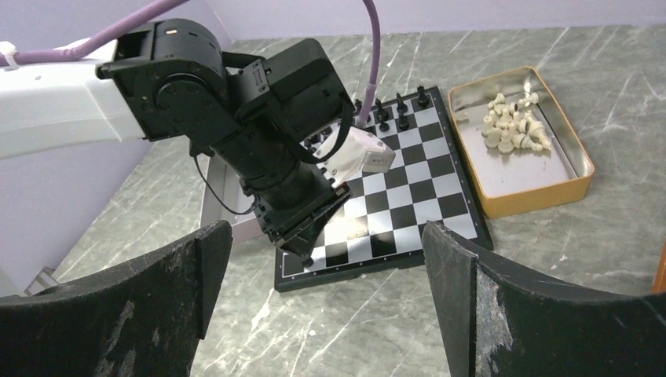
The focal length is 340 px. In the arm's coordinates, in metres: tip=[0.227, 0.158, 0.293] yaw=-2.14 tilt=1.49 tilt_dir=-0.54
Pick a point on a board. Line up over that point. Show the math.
Board: at (368, 243)
Going straight down, the gripper lands at: (426, 347)
Gap right in the picture: about -0.054 m
Gap up in the picture: about 0.125 m
Picture right, in the arm's axes = (cos(yaw), sin(yaw)) = (cos(-2.14), sin(-2.14)) = (-0.539, -0.842)
Picture up, in the arm's axes = (-sin(yaw), cos(yaw)) = (0.842, -0.539)
Move = gap right * picture right + gap up * picture up = -0.054 * (-0.539, -0.842) + 0.125 * (0.842, -0.539) = (0.134, -0.022) m
New position = tip + move = (0.227, 0.158) + (0.134, -0.022) = (0.361, 0.136) m
Length of the move = sqrt(0.134^2 + (-0.022)^2) = 0.136 m
Already lined up (within 0.02 m)? 0.136 >= 0.02, so no
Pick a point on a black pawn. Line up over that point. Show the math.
Black pawn: at (400, 102)
Going straight down, the gripper lands at: (426, 347)
Gap right in the picture: about 0.017 m (as if seen from straight overhead; perspective puts the point's pixel left of the landing spot)
Gap up in the picture: about 0.343 m
Picture right, in the arm's axes = (cos(yaw), sin(yaw)) = (cos(-2.14), sin(-2.14)) = (-0.539, -0.842)
Picture up, in the arm's axes = (-sin(yaw), cos(yaw)) = (0.842, -0.539)
Move = gap right * picture right + gap up * picture up = 0.017 * (-0.539, -0.842) + 0.343 * (0.842, -0.539) = (0.280, -0.199) m
New position = tip + move = (0.227, 0.158) + (0.280, -0.199) = (0.507, -0.041) m
Length of the move = sqrt(0.280^2 + (-0.199)^2) = 0.344 m
Already lined up (within 0.02 m)? 0.344 >= 0.02, so no
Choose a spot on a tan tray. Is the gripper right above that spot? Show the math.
Tan tray: at (556, 172)
Going straight down, the gripper lands at: (426, 347)
Gap right in the picture: about 0.187 m
Gap up in the picture: about 0.183 m
Picture right, in the arm's axes = (cos(yaw), sin(yaw)) = (cos(-2.14), sin(-2.14)) = (-0.539, -0.842)
Picture up, in the arm's axes = (-sin(yaw), cos(yaw)) = (0.842, -0.539)
Move = gap right * picture right + gap up * picture up = 0.187 * (-0.539, -0.842) + 0.183 * (0.842, -0.539) = (0.053, -0.256) m
New position = tip + move = (0.227, 0.158) + (0.053, -0.256) = (0.280, -0.098) m
Length of the move = sqrt(0.053^2 + (-0.256)^2) = 0.261 m
Lined up (within 0.02 m)? 0.261 >= 0.02, so no
